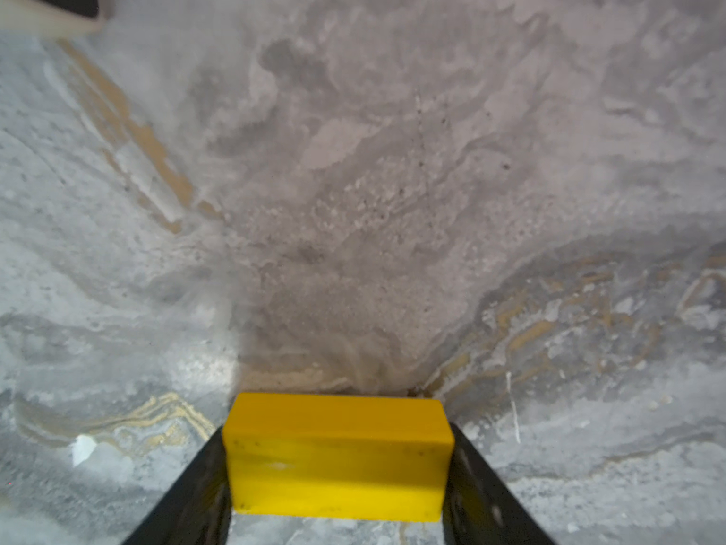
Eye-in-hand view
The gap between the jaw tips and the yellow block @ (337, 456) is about 17 mm.
